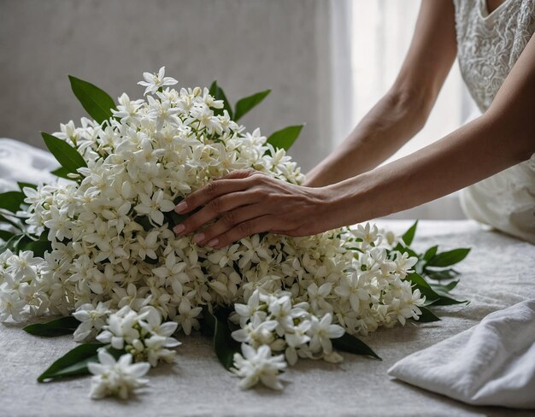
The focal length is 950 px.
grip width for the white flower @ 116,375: 5.2 cm
